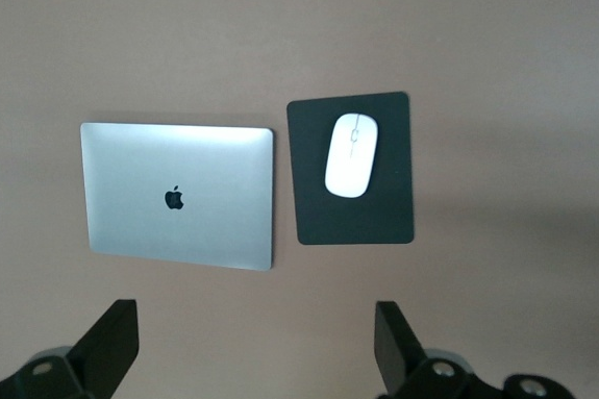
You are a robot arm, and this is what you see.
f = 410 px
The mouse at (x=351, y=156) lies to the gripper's right.
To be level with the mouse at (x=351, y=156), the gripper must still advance 37.4 cm.
